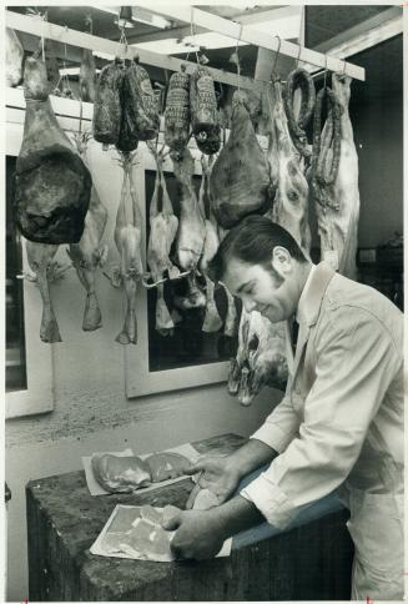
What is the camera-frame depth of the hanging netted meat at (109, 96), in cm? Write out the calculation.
Edge pixels: (112, 61), (108, 145)
Actual size across the view ~ 33.0 cm
Apparent size = sqrt((112 - 108)**2 + (145 - 61)**2) = 84 px
Focal length ~ 520 px
Distance = focal length * actual size / apparent size = 520 * 33.0 / 84 = 204.3 cm
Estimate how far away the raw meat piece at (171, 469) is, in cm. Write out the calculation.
Edge pixels: (148, 469), (190, 460)
Actual size across the view ~ 18.7 cm
Apparent size = sqrt((190 - 148)**2 + (469 - 460)**2) = 43 px
Distance = focal length * actual size / apparent size = 520 * 18.7 / 43 = 226.1 cm
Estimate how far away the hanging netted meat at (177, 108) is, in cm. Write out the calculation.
Edge pixels: (180, 66), (180, 150)
Actual size across the view ~ 34.5 cm
Apparent size = 150 - 66 = 84 px
Distance = focal length * actual size / apparent size = 520 * 34.5 / 84 = 213.6 cm
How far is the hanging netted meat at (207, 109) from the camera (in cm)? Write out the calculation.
Edge pixels: (199, 64), (208, 155)
Actual size across the view ~ 36.8 cm
Apparent size = sqrt((208 - 199)**2 + (155 - 64)**2) = 91 px
Distance = focal length * actual size / apparent size = 520 * 36.8 / 91 = 210.3 cm
